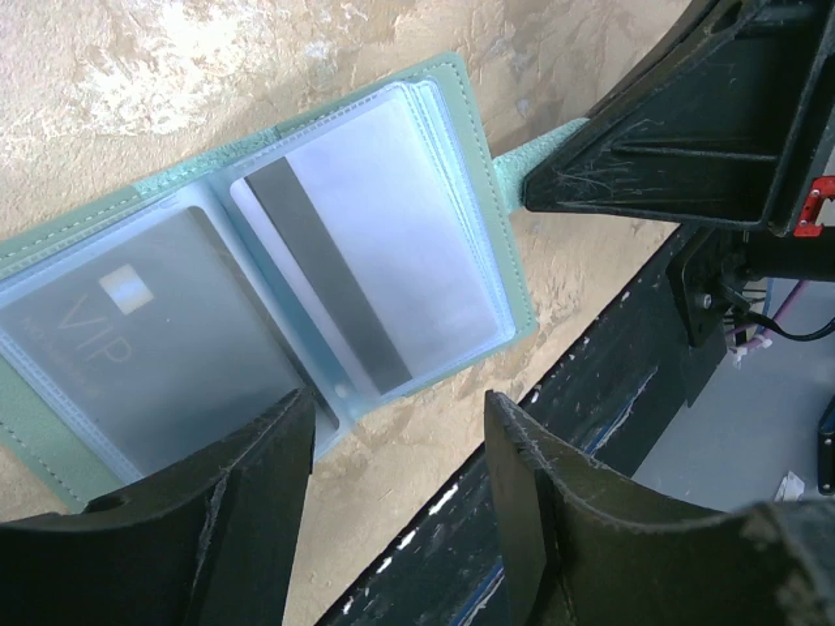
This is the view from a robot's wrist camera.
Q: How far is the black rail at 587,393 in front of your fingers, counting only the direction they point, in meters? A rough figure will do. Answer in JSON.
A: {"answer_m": 0.08}
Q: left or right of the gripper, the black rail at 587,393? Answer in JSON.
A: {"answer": "right"}
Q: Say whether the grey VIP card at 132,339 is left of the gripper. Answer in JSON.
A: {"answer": true}
